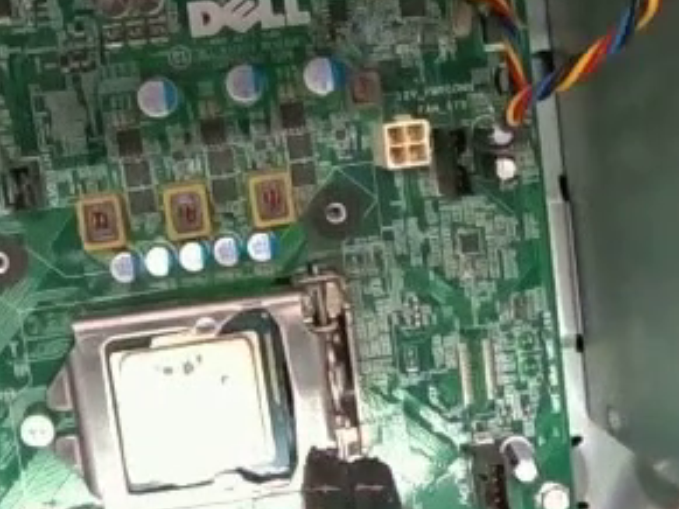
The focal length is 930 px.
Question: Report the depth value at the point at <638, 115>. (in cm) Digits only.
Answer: 18.8

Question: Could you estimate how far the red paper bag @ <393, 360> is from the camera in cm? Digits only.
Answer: not visible

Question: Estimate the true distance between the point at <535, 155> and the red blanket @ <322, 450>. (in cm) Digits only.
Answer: no red blanket in view

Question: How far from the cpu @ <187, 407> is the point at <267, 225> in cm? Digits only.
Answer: 4.4

